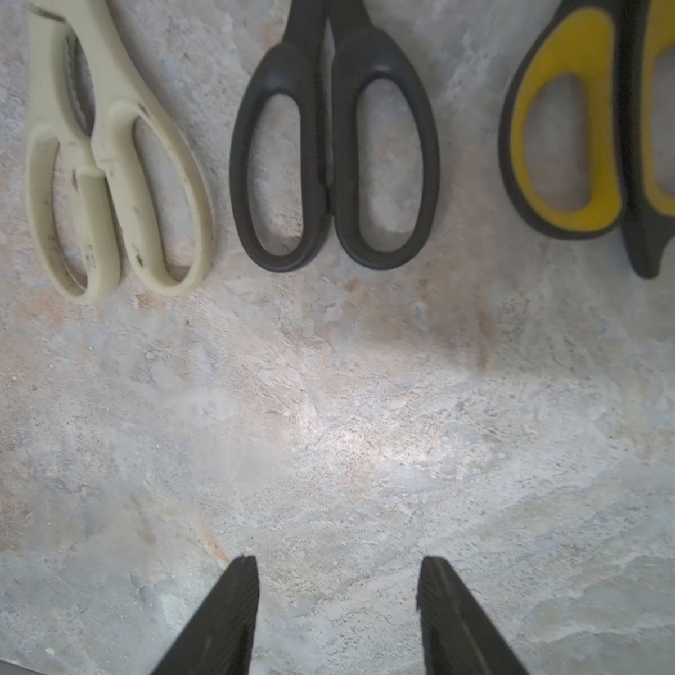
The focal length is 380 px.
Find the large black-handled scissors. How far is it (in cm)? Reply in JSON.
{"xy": [370, 59], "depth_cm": 11.5}
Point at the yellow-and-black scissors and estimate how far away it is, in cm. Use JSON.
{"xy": [603, 40], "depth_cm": 9.9}
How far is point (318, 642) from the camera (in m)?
0.20
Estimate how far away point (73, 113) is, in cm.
15.1
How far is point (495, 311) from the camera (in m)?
0.13
